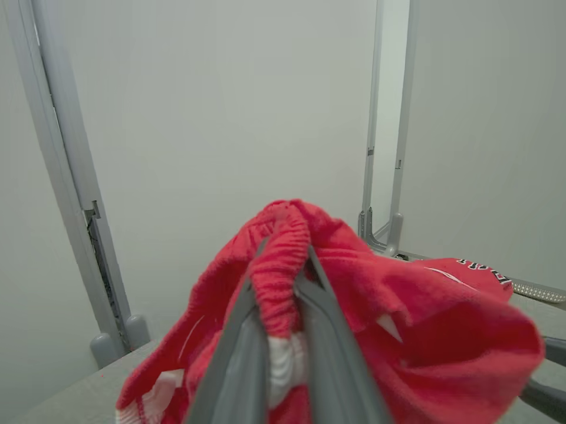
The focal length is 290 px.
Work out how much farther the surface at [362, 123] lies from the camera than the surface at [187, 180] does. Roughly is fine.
around 17 in
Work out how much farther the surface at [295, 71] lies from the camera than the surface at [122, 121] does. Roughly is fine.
around 11 in
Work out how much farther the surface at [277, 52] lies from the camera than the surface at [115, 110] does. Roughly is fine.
around 9 in
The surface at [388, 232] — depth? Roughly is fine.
around 44 in
